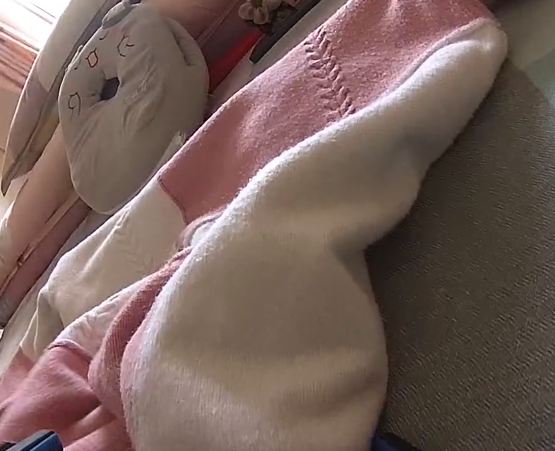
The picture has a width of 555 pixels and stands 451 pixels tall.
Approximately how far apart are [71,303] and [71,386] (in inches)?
9.41

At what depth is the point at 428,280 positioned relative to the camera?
0.17m

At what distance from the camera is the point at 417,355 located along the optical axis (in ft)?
0.50

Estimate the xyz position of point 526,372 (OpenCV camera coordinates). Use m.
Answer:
(0.071, 0.037, 0.119)

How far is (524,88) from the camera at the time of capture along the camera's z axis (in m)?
0.19

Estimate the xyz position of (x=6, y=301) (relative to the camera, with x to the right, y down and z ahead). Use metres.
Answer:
(-0.825, 0.205, 1.299)

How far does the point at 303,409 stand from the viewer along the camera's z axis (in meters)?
0.12

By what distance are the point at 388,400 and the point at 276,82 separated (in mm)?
246

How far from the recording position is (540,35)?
0.20 m

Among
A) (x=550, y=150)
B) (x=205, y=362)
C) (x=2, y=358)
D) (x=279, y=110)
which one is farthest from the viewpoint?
(x=2, y=358)

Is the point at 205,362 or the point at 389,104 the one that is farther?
the point at 389,104

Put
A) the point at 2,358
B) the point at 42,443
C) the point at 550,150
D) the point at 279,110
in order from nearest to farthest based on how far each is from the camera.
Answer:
the point at 42,443 → the point at 550,150 → the point at 279,110 → the point at 2,358

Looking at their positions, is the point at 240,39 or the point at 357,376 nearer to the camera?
the point at 357,376

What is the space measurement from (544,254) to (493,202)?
0.113ft

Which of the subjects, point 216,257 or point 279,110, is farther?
point 279,110

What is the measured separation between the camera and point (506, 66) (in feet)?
0.68

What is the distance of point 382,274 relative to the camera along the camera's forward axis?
190mm

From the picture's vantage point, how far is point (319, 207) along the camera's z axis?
15.7 centimetres

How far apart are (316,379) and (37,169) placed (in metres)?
1.10

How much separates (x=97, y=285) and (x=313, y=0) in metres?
0.45

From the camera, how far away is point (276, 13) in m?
0.63

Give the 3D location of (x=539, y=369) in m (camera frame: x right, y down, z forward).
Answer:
(0.074, 0.036, 0.116)

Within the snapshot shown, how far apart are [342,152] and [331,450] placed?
10.0 cm
